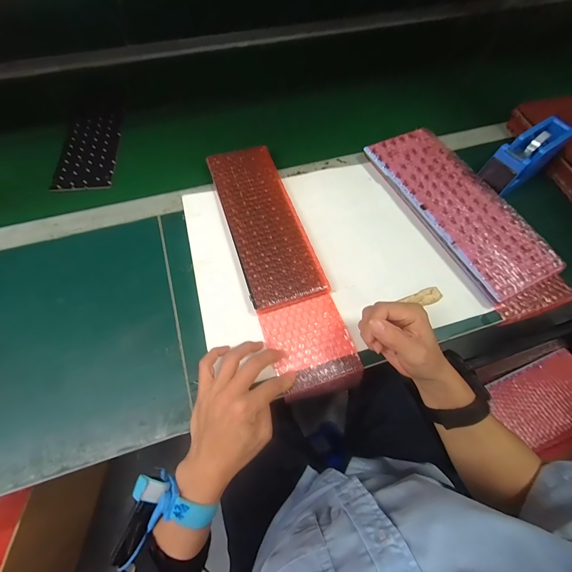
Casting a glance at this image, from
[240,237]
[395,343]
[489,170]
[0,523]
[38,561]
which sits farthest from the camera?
[0,523]

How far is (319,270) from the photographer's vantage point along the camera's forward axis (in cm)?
38.5

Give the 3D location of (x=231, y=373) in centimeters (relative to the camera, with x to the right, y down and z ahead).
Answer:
(-5.7, 9.1, 29.9)

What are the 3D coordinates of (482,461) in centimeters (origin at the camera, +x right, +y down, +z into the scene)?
(21.4, 19.0, 31.3)

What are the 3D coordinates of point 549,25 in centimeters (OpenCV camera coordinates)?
(72.2, -71.5, 79.1)

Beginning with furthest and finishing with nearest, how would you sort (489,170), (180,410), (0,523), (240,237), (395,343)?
(0,523) → (489,170) → (240,237) → (180,410) → (395,343)

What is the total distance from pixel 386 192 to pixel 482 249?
6.51 inches

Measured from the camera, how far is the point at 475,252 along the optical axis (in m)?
0.393

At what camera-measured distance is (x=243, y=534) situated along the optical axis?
1.460 ft

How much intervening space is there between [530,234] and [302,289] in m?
0.336

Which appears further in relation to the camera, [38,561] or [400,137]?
[38,561]

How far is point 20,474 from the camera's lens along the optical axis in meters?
0.289

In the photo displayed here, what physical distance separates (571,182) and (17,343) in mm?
827

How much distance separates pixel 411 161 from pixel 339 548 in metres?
0.506

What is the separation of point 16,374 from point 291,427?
0.415 m

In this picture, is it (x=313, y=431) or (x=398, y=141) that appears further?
(x=313, y=431)

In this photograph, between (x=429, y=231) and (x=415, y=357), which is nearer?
(x=415, y=357)

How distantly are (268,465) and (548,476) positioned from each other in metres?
0.365

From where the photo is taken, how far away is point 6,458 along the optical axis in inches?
11.76

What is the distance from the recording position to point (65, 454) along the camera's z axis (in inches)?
11.71

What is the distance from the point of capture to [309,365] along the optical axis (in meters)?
0.341

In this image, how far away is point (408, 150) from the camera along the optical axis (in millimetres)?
486

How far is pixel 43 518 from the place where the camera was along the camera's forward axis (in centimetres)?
62.8
